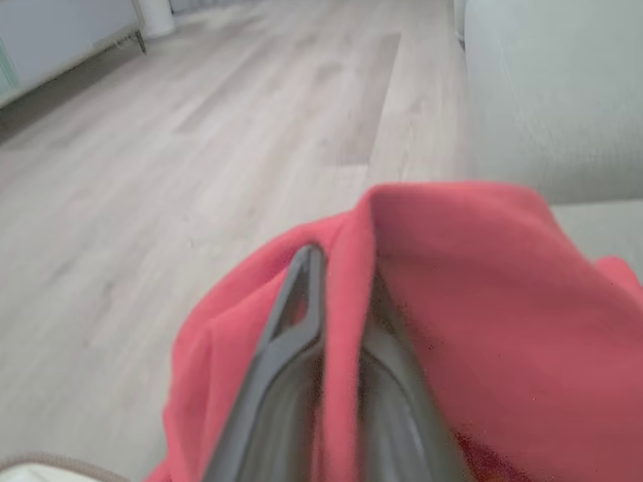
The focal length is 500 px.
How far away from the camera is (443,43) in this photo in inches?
77.44

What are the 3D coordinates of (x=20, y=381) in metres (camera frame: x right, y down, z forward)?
(-0.523, 0.245, 0.882)

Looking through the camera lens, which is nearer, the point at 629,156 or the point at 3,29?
the point at 629,156

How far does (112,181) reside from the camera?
148.8cm

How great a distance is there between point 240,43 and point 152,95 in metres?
0.68

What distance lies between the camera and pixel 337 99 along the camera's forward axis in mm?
1677

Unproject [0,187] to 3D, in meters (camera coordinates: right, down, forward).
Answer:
(-1.034, -0.173, 1.614)

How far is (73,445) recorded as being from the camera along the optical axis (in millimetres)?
759

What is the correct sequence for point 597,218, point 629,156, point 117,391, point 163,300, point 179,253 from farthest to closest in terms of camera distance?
point 179,253 → point 163,300 → point 117,391 → point 629,156 → point 597,218

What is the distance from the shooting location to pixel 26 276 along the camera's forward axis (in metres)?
1.15

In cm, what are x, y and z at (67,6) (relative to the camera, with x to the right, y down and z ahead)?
(-115.3, -106.6, 222.8)

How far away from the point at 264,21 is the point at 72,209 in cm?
201.6

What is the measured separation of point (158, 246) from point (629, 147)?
0.95m

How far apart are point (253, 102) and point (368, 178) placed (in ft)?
2.58

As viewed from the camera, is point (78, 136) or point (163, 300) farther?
point (78, 136)

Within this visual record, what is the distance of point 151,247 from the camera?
3.792 ft

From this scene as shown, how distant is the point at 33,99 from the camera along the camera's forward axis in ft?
8.07

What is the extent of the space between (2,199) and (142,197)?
518 mm

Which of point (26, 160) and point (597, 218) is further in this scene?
point (26, 160)

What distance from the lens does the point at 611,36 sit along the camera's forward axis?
670 mm

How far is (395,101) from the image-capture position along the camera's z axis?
1.58 m

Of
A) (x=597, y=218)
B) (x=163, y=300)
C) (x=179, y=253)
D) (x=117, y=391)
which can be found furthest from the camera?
(x=179, y=253)

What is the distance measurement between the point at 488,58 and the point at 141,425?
0.81m
